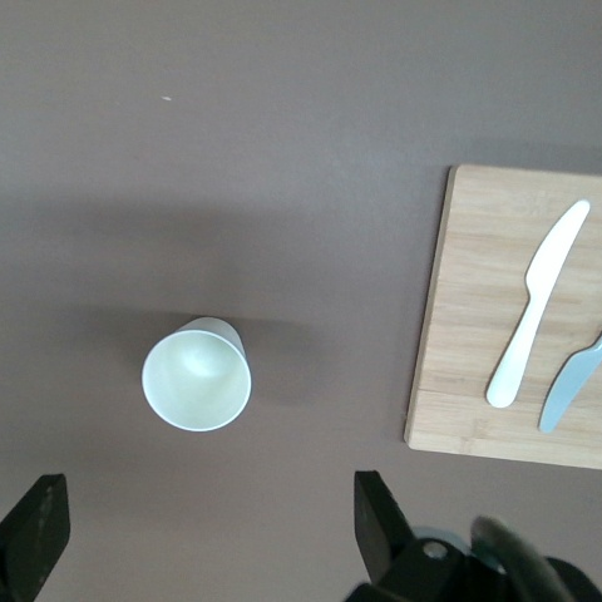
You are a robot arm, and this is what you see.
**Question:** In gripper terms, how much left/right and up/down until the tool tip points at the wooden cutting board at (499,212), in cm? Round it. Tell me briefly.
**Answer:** About 21 cm to the right and 10 cm up.

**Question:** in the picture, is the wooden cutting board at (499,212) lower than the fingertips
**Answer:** No.

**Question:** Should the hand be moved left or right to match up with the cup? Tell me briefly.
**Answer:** I'd say left.

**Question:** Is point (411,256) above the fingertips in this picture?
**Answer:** Yes.

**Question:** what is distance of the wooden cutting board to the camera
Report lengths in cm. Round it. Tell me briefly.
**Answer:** I'd say 37 cm.

